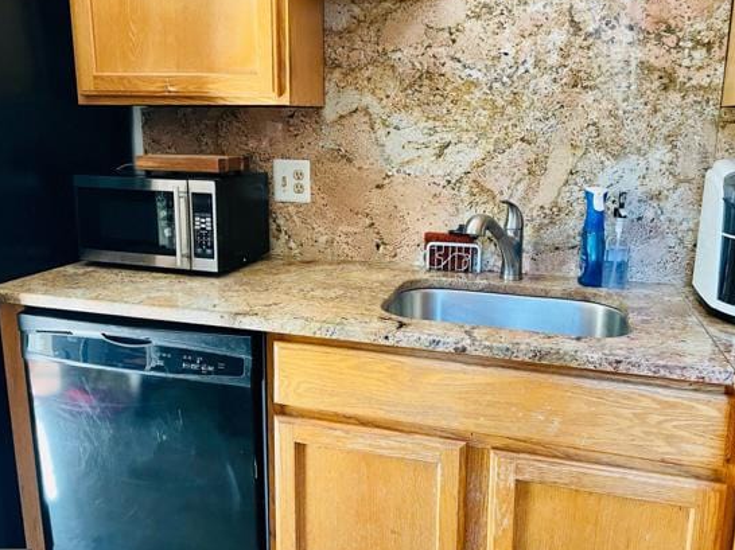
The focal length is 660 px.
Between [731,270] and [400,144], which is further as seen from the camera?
[400,144]

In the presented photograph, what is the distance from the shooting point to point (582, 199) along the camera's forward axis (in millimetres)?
1712

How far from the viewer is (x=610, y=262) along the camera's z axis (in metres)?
1.67

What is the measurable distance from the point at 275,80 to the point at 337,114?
1.02 feet

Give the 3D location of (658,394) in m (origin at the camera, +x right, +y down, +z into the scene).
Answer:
(0.51, 0.21, 1.16)

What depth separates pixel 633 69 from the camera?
1.62 m

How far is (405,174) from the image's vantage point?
6.02 feet

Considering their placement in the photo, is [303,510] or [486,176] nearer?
[303,510]

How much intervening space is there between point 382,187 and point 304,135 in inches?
10.9

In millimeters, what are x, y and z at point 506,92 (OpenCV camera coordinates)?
(361, -475, 1710)

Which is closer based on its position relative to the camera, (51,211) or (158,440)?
(158,440)

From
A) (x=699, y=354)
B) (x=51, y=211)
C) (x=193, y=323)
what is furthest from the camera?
(x=51, y=211)

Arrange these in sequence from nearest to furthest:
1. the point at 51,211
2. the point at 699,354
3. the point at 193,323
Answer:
1. the point at 699,354
2. the point at 193,323
3. the point at 51,211

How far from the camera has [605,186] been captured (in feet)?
5.54

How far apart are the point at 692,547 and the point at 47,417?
1.42 metres

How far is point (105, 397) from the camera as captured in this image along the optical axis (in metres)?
1.52

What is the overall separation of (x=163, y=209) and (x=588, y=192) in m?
1.05

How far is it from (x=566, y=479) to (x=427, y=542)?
0.32m

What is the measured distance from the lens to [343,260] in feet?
6.37

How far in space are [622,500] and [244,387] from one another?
2.52 ft

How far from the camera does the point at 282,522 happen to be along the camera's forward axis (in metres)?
1.45

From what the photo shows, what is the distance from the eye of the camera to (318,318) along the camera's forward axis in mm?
1362

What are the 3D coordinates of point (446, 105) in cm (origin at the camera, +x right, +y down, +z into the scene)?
(21, -45, 177)
